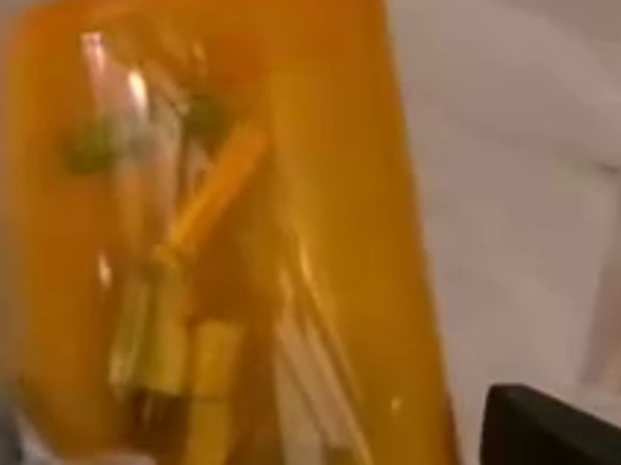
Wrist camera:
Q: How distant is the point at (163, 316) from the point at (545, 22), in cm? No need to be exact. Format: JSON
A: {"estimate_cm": 8}
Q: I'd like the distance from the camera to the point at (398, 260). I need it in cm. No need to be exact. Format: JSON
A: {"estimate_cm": 9}
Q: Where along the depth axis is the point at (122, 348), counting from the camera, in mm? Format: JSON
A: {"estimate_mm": 84}
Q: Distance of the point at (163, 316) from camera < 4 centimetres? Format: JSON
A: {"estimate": false}
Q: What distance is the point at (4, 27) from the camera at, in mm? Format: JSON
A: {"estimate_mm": 106}
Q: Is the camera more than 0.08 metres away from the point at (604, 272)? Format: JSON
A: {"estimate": true}
